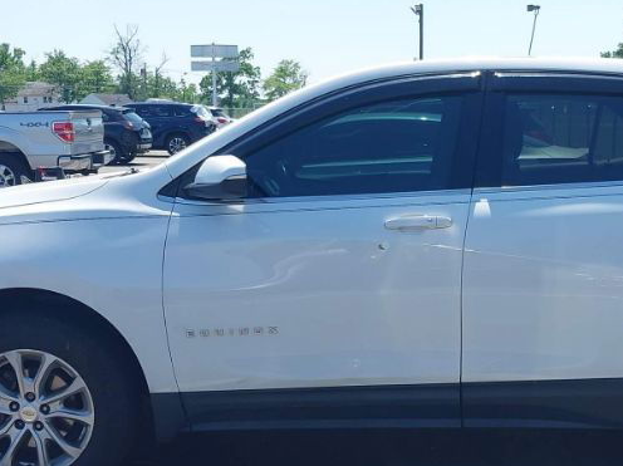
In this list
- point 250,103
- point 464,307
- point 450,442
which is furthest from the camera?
point 250,103

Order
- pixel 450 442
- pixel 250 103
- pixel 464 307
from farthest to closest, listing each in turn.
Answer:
pixel 250 103, pixel 450 442, pixel 464 307

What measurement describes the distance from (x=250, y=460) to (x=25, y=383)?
1.16 metres

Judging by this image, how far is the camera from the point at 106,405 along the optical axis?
14.9 feet

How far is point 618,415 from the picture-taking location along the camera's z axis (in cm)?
438

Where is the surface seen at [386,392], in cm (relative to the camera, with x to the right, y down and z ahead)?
(31, 66, 444)

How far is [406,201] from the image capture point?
442 centimetres

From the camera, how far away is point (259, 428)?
4537 millimetres

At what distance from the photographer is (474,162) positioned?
4476mm

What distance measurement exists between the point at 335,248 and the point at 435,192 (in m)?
0.47

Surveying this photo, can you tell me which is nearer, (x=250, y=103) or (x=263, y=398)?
(x=263, y=398)

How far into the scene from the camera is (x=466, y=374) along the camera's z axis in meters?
4.40

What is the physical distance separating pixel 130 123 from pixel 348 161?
24.3 metres

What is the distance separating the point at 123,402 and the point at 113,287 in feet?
1.58

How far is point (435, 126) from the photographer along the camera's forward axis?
15.0 ft

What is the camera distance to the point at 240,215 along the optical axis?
4.48 m

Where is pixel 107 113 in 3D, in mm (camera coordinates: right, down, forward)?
(-5169, -3043, 28505)

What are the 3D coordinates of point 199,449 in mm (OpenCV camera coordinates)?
(-546, 1060, 5392)

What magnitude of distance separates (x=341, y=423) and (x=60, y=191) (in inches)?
62.2

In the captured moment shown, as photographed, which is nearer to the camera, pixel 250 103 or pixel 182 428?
pixel 182 428

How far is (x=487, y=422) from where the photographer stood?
4430mm

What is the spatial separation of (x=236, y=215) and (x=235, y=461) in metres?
1.35

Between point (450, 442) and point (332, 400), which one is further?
point (450, 442)
